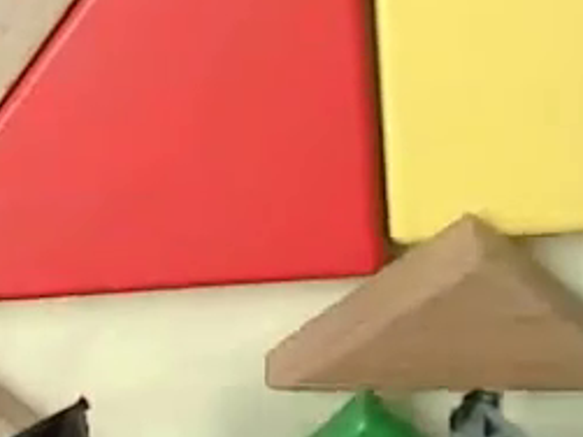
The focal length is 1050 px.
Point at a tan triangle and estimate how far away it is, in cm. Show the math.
Location: (463, 314)
Edges: (458, 221), (458, 389)
Size in pixels = 389 - 221 = 168 px
Real size ~ 2.1 cm
Depth = focal length * real size / size in pixels = 1050 * 2.1 / 168 = 13.1 cm
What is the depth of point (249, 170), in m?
0.128
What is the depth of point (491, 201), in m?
0.124
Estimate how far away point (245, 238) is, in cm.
13.0
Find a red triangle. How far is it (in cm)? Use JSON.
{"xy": [184, 140], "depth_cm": 12.8}
